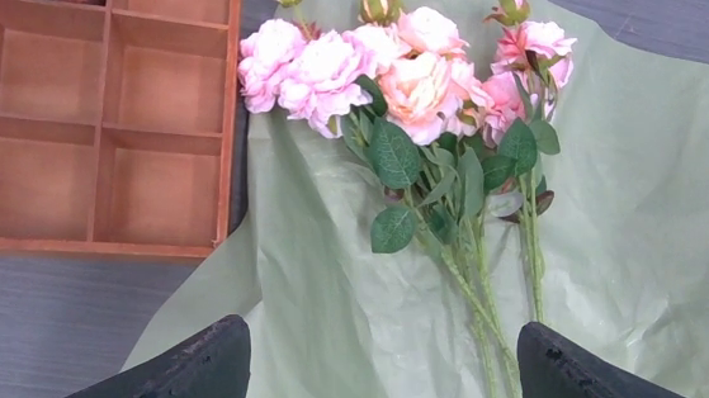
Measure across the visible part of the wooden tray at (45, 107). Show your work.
True size ≈ 17.7 cm
Opposite edges: (48, 0), (48, 252)
Size in pixels = 252 − 0 = 252 px
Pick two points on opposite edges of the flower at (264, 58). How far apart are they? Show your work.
True size ≈ 6.4 cm
Opposite edges: (245, 97), (284, 20)
Size in pixels = √((284 − 245)² + (97 − 20)²) = 86 px
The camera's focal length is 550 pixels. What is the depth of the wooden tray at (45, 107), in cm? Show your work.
Depth = focal length × true size ÷ size in pixels = 550 × 17.7 ÷ 252 = 38.6 cm
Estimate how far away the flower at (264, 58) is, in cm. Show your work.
Depth = focal length × true size ÷ size in pixels = 550 × 6.4 ÷ 86 = 40.9 cm
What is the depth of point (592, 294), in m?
0.50
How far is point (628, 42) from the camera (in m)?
0.55
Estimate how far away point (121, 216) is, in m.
0.41
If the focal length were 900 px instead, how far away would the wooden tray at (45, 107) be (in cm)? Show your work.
Depth = focal length × true size ÷ size in pixels = 900 × 17.7 ÷ 252 = 63.2 cm
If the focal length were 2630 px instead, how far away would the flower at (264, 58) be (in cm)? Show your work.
Depth = focal length × true size ÷ size in pixels = 2630 × 6.4 ÷ 86 = 195.7 cm
